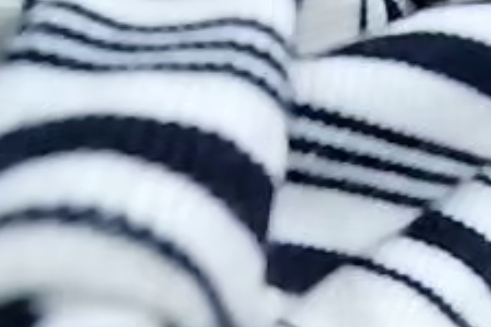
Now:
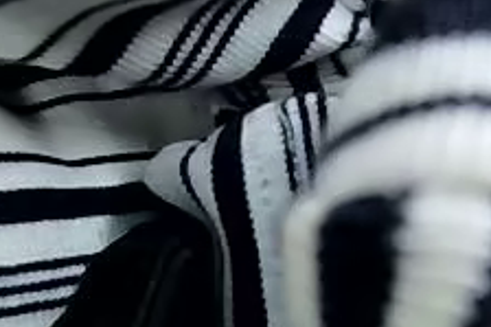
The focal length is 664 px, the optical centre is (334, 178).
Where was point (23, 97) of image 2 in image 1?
moved
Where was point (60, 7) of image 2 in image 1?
moved
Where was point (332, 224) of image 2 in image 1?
moved
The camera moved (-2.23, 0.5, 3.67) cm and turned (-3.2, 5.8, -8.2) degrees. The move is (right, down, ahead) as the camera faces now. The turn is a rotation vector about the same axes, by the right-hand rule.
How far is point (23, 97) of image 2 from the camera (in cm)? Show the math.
In image 1: it moved, so can't triangulate
Estimated depth ≈ 8.2 cm
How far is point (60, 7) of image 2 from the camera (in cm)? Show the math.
In image 1: it moved, so can't triangulate
Estimated depth ≈ 7.2 cm
